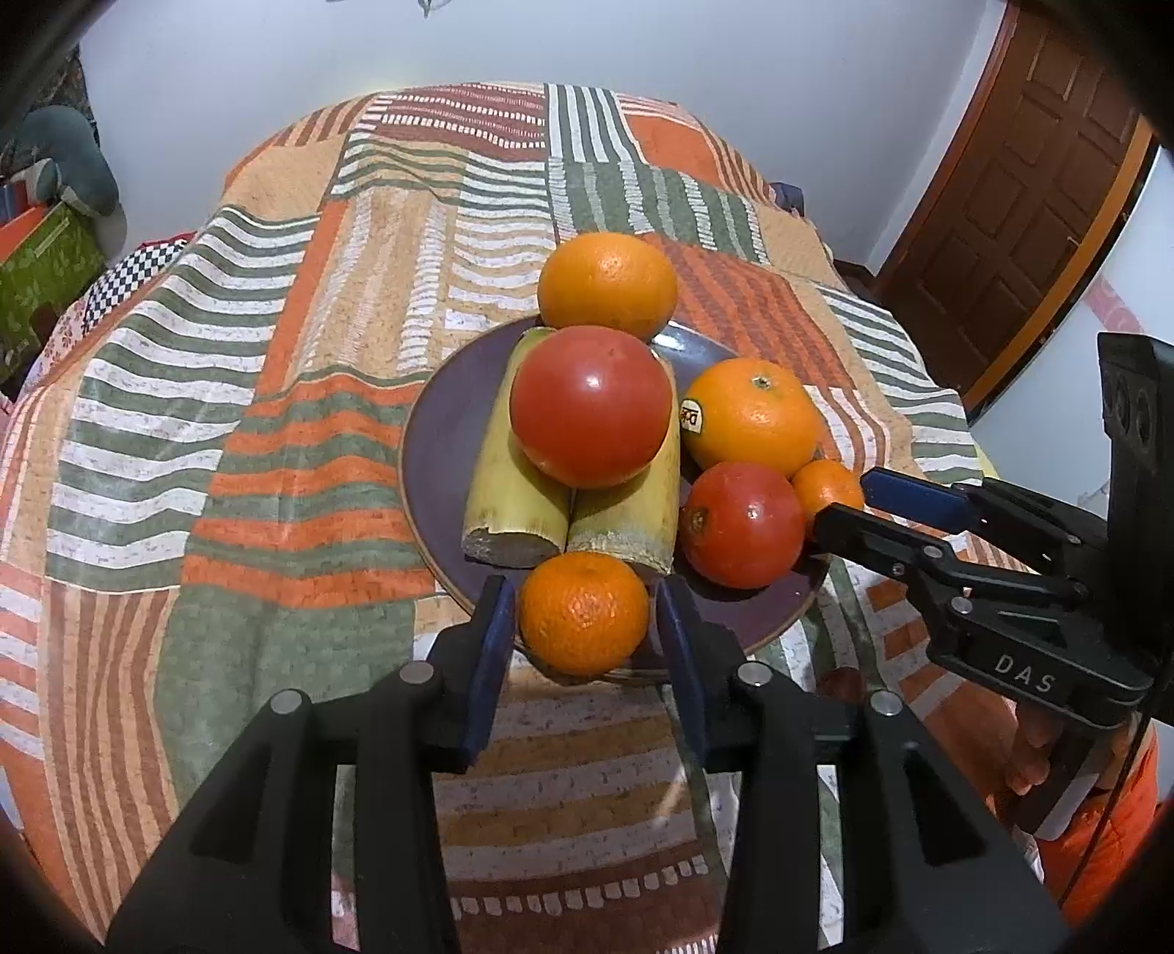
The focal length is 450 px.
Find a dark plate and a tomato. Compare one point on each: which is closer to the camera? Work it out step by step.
Dark plate: pixel (450, 415), depth ≈ 18.6 cm
Tomato: pixel (593, 395), depth ≈ 11.8 cm
Compare the depths: 11.8 < 18.6
Answer: tomato
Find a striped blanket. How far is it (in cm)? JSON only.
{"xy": [205, 544], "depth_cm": 13.4}
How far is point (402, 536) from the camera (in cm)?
15.5
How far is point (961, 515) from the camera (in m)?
0.138
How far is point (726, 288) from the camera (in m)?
0.293
